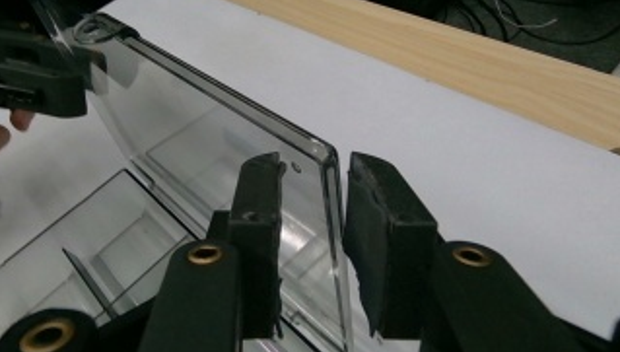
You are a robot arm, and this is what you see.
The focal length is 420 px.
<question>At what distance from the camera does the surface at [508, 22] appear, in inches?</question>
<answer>I'd estimate 58.2 in.</answer>
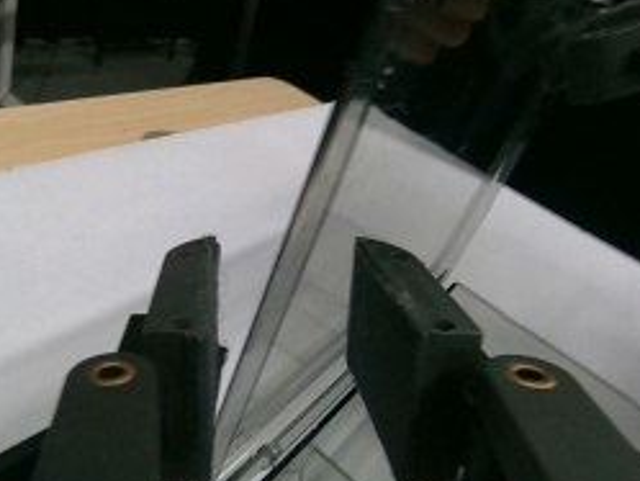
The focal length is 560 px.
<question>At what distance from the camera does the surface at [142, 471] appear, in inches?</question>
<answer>I'd estimate 2.1 in.</answer>
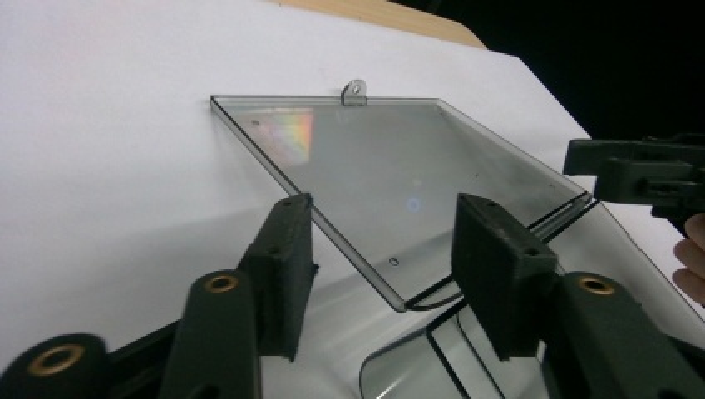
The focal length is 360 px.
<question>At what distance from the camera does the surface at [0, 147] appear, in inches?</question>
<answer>I'd estimate 4.4 in.</answer>
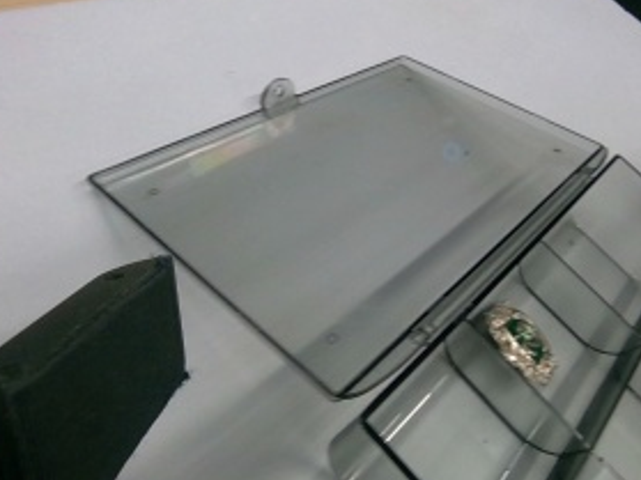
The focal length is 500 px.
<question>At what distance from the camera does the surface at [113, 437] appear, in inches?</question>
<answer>I'd estimate 2.8 in.</answer>
